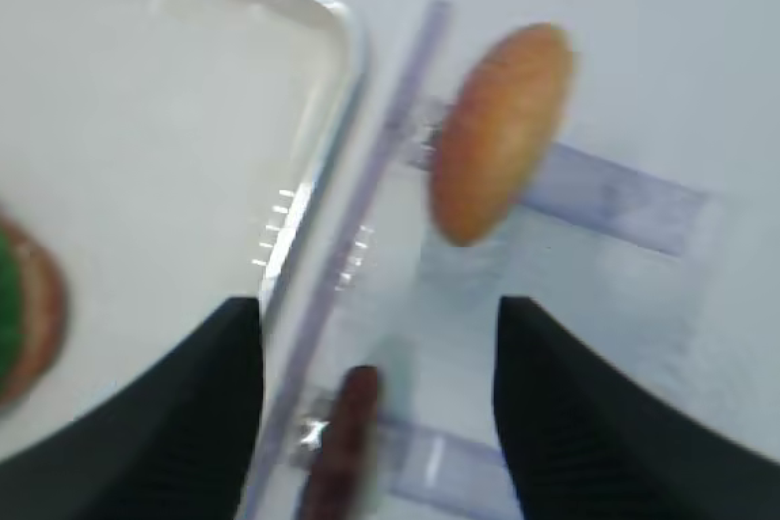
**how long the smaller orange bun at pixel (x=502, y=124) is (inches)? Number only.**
3

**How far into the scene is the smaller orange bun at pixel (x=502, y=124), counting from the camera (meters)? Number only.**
0.23

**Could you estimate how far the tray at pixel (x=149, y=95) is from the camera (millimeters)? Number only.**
314

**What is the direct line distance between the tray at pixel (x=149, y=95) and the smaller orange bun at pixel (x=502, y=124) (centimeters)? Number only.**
18

